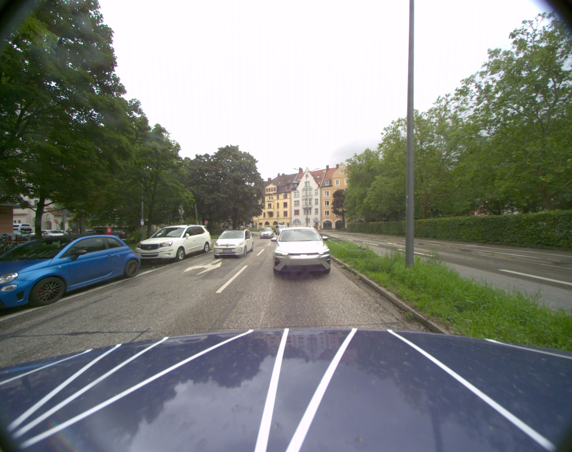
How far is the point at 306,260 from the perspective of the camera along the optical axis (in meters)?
5.49

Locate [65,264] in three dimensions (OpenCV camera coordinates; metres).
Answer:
(-5.22, 0.85, 4.73)

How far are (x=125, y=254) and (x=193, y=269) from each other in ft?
8.19

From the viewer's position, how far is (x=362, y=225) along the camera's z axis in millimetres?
35084

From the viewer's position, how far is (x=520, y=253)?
10.2m

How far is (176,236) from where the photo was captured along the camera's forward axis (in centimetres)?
1201

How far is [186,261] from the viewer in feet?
34.5

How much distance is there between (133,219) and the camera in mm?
37548

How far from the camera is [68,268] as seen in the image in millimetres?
4762

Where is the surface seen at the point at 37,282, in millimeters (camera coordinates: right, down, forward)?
(-5156, 1119, 4156)

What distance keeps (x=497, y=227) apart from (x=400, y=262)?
41.4ft

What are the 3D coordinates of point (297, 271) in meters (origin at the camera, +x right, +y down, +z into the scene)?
(0.29, 1.18, 5.53)

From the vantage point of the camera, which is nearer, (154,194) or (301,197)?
(154,194)

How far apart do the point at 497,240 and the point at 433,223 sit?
5583 millimetres

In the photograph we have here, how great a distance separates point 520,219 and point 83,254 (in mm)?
20512

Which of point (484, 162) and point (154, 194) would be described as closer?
point (484, 162)

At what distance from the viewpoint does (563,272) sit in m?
6.86

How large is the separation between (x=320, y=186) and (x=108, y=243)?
235 feet

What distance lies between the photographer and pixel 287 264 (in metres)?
5.61

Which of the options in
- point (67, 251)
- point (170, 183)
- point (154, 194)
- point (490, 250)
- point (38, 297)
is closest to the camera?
point (38, 297)

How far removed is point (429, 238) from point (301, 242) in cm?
1716

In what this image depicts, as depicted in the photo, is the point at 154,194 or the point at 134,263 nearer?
the point at 134,263

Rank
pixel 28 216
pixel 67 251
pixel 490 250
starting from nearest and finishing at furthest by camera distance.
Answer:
1. pixel 67 251
2. pixel 490 250
3. pixel 28 216
